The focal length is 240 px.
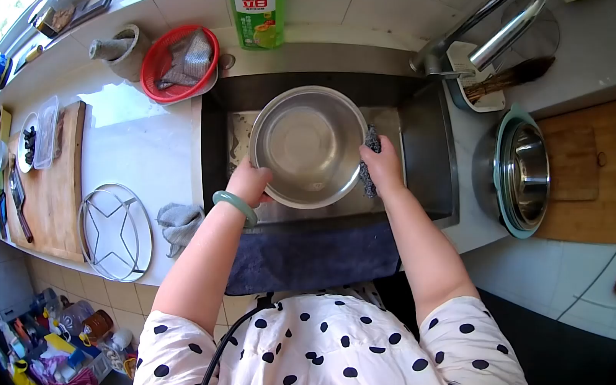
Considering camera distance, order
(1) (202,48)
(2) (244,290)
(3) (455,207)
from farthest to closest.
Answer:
(3) (455,207), (2) (244,290), (1) (202,48)

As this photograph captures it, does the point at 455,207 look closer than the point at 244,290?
No

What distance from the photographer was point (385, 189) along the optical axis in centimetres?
36.1

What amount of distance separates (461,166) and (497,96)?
24.9 cm

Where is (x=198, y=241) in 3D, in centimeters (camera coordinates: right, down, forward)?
(-14.3, 6.6, 28.0)

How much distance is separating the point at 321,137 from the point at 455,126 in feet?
1.133

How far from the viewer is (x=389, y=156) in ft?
1.234

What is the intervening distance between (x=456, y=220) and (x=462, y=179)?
0.329 feet

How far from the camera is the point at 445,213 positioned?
1.614ft

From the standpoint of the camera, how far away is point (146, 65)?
0.339m

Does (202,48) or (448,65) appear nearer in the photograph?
(202,48)

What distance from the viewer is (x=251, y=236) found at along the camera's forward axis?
1.477 feet

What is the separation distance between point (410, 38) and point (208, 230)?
2.004 feet

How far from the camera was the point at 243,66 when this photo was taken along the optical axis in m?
0.576

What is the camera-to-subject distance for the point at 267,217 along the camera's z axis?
3.005 feet

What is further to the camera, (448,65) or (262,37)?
(448,65)

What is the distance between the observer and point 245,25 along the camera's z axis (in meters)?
0.330

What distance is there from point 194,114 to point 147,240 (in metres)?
0.272

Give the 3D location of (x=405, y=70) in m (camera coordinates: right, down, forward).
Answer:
(0.240, -0.290, 0.479)

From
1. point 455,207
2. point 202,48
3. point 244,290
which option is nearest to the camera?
point 202,48

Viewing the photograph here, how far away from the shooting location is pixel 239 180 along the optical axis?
33.8cm

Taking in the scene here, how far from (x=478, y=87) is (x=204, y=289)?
66.5cm

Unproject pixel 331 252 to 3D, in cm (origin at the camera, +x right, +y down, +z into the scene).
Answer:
(4.4, 11.2, 43.2)
